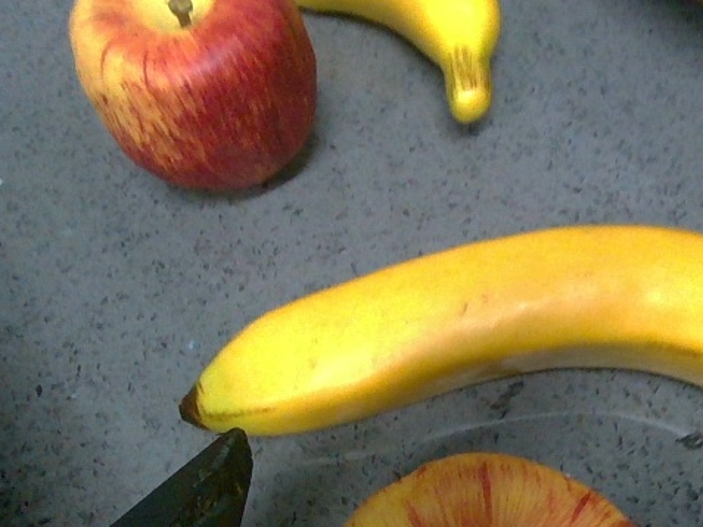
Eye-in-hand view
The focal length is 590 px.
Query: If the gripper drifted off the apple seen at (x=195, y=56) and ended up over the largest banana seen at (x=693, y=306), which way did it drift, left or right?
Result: right
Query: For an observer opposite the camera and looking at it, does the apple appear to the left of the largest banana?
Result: no
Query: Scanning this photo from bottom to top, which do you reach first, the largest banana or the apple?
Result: the largest banana
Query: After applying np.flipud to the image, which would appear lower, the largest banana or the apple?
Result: the apple
